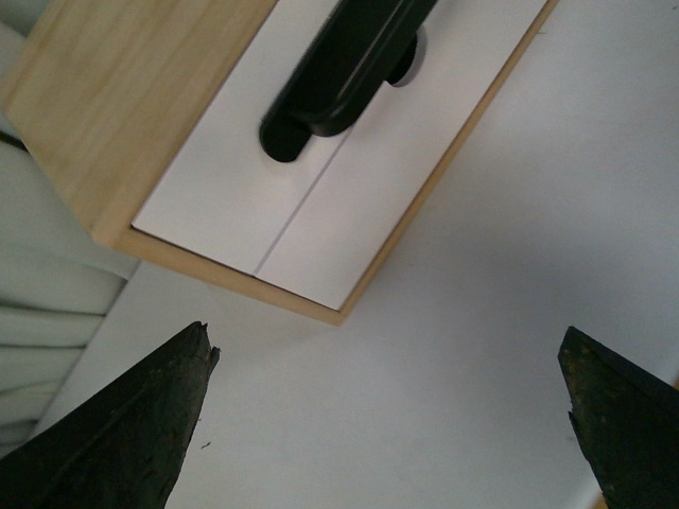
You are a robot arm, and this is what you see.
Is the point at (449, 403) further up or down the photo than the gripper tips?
In the photo, the point at (449, 403) appears further down.
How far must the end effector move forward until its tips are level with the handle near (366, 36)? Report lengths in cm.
Looks like 14.7 cm.
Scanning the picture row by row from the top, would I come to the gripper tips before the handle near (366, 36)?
No.
